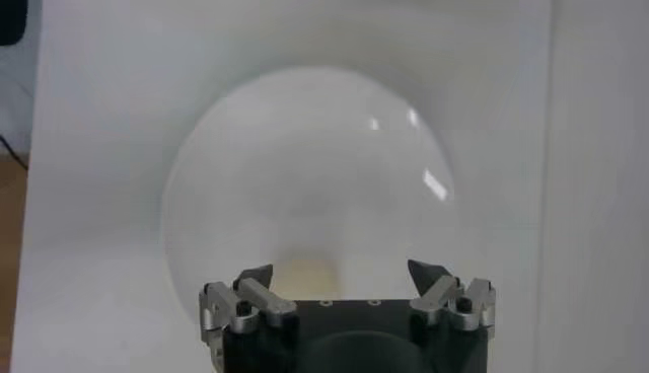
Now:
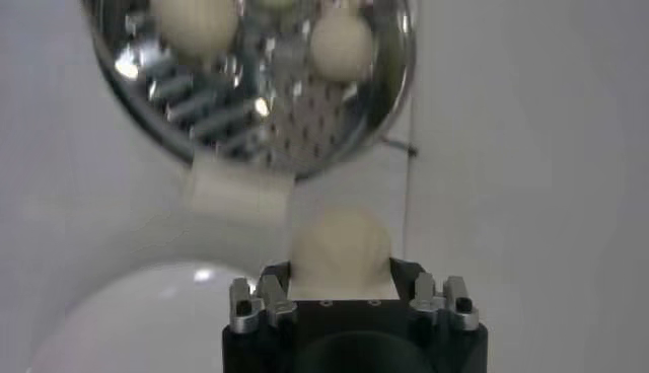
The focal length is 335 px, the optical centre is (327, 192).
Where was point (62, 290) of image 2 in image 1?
[187, 102]
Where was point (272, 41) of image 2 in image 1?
out of view
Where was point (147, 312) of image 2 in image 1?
[280, 133]
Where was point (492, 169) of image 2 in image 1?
out of view
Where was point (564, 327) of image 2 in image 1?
out of view
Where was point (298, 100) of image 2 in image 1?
out of view
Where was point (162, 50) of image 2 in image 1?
out of view
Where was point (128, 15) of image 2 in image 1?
out of view
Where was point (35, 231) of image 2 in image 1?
[152, 30]
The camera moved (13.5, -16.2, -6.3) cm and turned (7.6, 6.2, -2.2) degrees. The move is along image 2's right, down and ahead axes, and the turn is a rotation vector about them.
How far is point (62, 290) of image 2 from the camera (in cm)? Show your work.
In image 1: (187, 102)
Lens distortion: small
Without the rotation = (187, 102) rotated by (-7.6, -6.2, 2.2) degrees = (150, 139)
Disparity in y = 139 - 290 = -151 px
Pixels from centre = 139 - 192 = -53 px
Depth = (focal length × move down - pixels from centre × move ahead) / disparity = (335 × (-16.2) - (-53) × (-6.3)) / (-151) = (-5427 - 333.9) / (-151) = -5760.9 / (-151) = 38.2 cm
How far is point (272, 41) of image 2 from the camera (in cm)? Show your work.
In image 1: out of view, so can't triangulate
Depth by eye ≈ 35.8 cm
